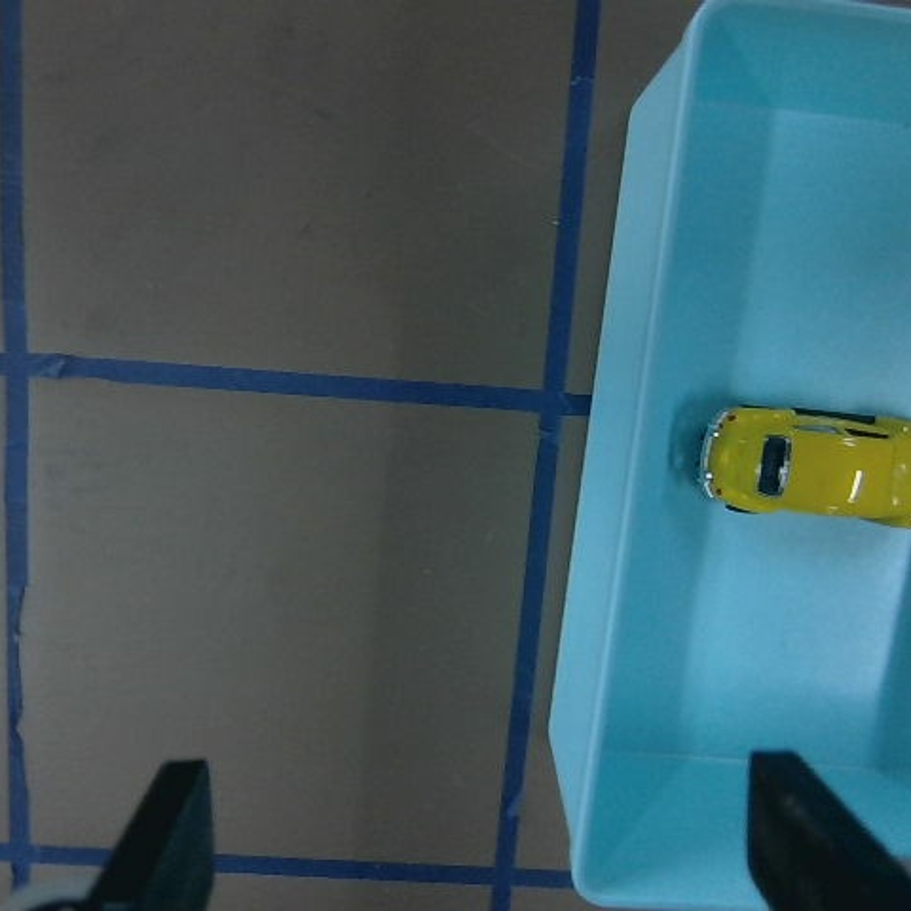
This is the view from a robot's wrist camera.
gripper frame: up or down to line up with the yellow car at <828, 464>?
Up

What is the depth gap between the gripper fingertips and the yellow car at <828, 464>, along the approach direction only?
Approximately 8.3 in

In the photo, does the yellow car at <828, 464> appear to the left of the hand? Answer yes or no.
No

